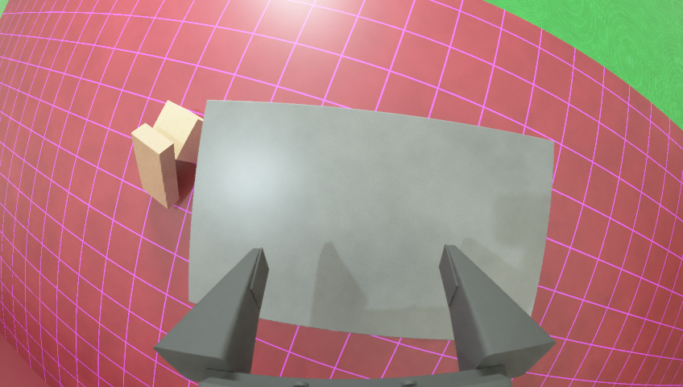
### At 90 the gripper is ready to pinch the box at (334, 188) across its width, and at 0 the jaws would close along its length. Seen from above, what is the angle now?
About 8°.

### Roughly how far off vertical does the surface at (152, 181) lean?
About 45°.

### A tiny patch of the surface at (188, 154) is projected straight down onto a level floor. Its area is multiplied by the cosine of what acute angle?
About 90°.

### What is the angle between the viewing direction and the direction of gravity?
About 3°.

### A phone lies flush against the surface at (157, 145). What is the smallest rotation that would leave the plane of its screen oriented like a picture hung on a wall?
About 46°.

